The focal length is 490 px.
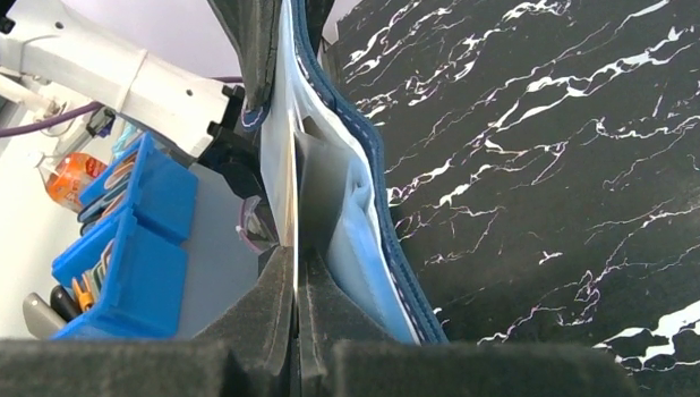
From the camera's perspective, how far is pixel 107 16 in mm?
692

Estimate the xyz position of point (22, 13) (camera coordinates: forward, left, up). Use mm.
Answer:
(369, 266, 150)

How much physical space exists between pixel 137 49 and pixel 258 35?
1.087 feet

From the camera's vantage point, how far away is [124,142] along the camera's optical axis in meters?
0.810

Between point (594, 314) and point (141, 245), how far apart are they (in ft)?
1.703

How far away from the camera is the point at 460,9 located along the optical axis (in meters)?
0.555

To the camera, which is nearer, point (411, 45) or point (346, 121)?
point (346, 121)

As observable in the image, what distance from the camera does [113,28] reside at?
709 millimetres

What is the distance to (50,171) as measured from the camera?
2.669 ft

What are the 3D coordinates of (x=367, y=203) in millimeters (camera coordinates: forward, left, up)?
(109, -4, -1)

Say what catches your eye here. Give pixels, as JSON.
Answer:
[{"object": "card", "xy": [295, 186]}]

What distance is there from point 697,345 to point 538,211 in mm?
127

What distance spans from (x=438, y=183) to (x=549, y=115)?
0.105 metres

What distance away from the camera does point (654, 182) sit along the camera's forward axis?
33.2cm

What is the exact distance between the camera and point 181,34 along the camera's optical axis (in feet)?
2.408

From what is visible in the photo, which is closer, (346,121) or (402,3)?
(346,121)

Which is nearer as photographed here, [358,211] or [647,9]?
[358,211]

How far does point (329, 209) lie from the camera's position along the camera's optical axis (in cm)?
12.1
